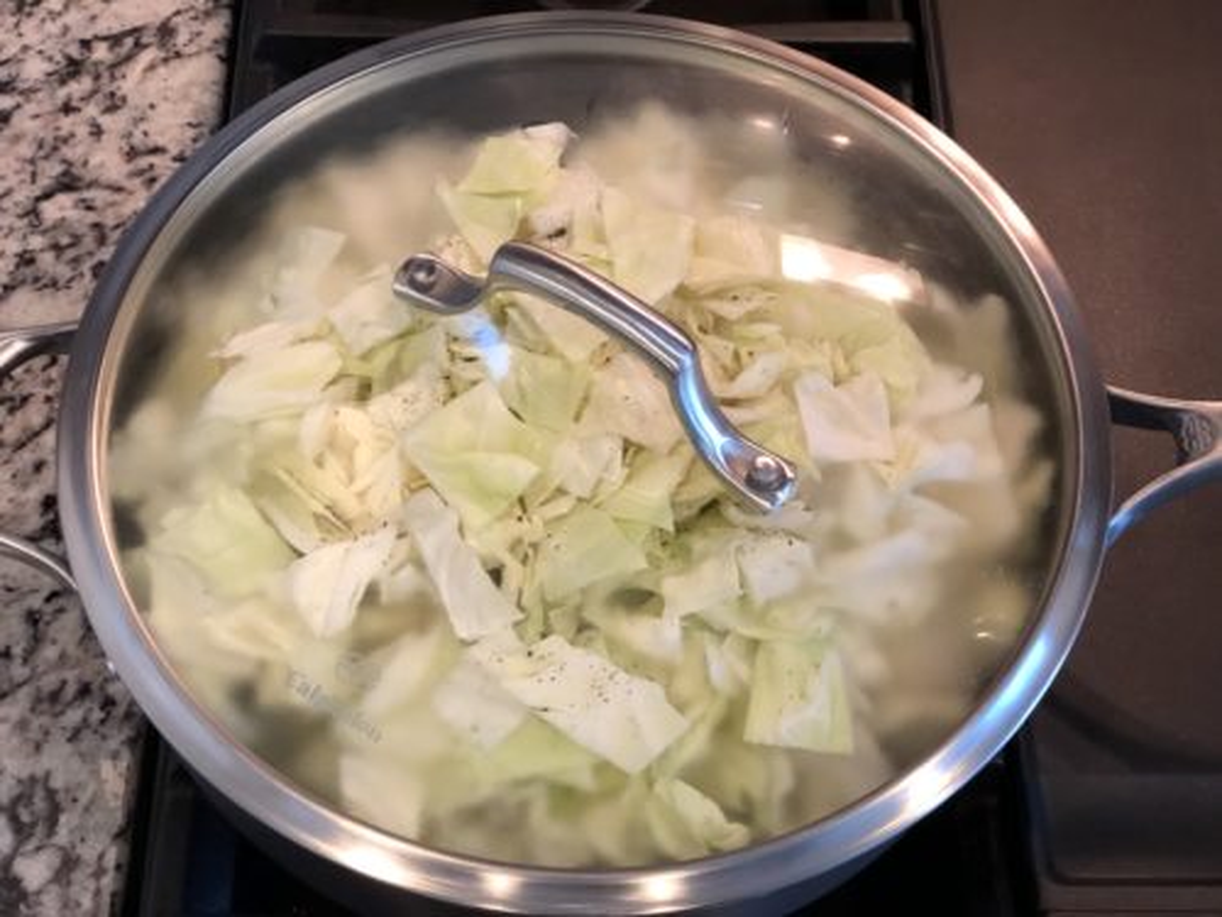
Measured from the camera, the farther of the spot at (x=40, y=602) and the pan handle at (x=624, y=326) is the spot at (x=40, y=602).
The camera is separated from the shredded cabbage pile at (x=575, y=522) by 596 millimetres.
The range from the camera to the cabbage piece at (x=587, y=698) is 579 millimetres.
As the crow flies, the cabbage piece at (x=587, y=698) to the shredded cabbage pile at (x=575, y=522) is 52 millimetres.
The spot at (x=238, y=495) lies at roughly 612 millimetres from the camera.
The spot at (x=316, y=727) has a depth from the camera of 592 millimetres.
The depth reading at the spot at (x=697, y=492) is 599 millimetres.
